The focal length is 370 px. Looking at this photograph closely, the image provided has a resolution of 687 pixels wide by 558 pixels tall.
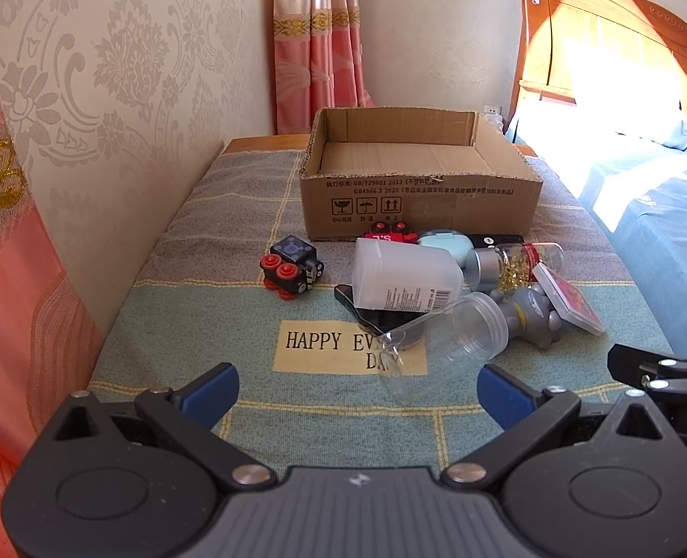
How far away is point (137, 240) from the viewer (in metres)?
0.357

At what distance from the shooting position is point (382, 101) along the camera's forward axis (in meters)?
1.470

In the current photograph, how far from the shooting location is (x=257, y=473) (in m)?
0.061

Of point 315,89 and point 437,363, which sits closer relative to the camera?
point 437,363

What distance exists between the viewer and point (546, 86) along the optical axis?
1.181 meters

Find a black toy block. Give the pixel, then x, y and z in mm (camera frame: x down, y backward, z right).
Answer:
[293,267], at (-10, -320, -44)

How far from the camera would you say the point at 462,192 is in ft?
1.129

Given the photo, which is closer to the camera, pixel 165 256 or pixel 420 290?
pixel 420 290

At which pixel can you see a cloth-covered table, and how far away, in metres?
[205,294], 0.338 metres

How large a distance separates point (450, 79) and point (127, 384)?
63.91 inches

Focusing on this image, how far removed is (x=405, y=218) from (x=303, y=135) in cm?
34.2

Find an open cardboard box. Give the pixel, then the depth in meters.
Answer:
(412, 205), 0.357 meters

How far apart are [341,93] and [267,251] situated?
0.940 meters

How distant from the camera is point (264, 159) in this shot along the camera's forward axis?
533 millimetres

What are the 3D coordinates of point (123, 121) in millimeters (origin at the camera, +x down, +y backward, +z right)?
(-162, -304, -230)

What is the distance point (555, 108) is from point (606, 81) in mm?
321

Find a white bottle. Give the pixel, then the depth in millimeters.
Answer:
(402, 277), 274 millimeters

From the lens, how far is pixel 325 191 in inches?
13.61

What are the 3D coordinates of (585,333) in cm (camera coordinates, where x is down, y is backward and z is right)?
(5.1, -28.6, 22.5)

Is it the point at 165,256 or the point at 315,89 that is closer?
the point at 165,256

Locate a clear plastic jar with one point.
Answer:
(441,343)

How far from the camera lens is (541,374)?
0.260 metres
